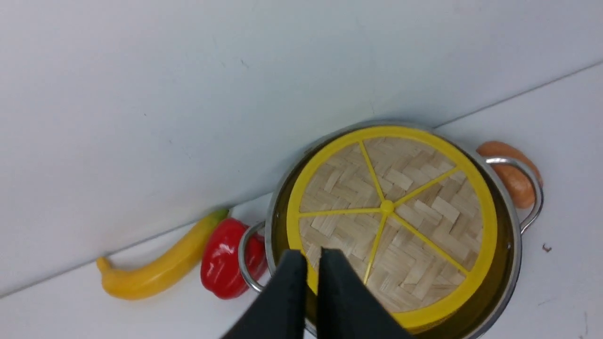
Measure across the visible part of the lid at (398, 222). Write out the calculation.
Real span ≈ 22.1 cm
Edge pixels: (295, 183), (492, 258)
Span in pixels = √((492 − 295)² + (258 − 183)²) = 211 px
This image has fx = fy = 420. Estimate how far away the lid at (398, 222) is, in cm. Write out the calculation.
Depth = focal length × real span ÷ span in pixels = 420 × 22.1 ÷ 211 = 44.0 cm
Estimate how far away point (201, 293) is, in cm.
54.8
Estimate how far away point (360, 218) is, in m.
0.456
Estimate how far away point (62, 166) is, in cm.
41.8
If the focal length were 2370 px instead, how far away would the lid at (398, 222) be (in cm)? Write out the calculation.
Depth = focal length × real span ÷ span in pixels = 2370 × 22.1 ÷ 211 = 248.2 cm
